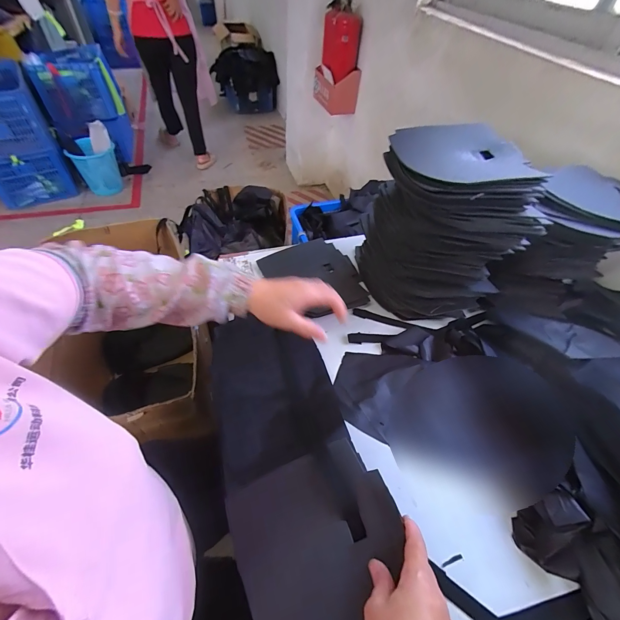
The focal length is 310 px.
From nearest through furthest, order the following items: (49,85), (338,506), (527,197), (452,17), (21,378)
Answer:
(21,378) < (338,506) < (527,197) < (452,17) < (49,85)

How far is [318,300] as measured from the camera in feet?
1.341

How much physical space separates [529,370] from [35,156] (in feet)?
8.019

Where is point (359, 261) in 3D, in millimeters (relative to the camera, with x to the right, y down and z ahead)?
(119, -115, 736)

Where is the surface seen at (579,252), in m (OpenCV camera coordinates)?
(0.499, -0.107, 0.569)

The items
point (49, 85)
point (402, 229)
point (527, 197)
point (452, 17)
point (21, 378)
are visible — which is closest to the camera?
point (21, 378)

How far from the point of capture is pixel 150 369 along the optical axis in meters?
1.281

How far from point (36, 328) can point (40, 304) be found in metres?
0.022

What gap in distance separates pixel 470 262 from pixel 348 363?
28.2 cm

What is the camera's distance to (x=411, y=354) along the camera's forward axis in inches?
22.94

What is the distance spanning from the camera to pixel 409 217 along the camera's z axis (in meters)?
0.521

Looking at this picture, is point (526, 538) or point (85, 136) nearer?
point (526, 538)

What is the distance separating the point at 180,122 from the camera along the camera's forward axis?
232.7 cm

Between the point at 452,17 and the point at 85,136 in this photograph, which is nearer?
the point at 452,17

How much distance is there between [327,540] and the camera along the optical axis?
368 millimetres

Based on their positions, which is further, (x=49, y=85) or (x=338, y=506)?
(x=49, y=85)

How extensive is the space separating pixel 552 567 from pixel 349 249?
0.659m

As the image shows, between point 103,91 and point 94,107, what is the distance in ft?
0.415

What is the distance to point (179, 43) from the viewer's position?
1.860 meters

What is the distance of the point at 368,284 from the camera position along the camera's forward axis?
655mm

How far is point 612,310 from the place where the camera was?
645mm

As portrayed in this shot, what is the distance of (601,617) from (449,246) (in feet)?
1.629

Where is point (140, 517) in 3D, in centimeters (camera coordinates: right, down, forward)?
(-16.0, 19.6, 29.0)
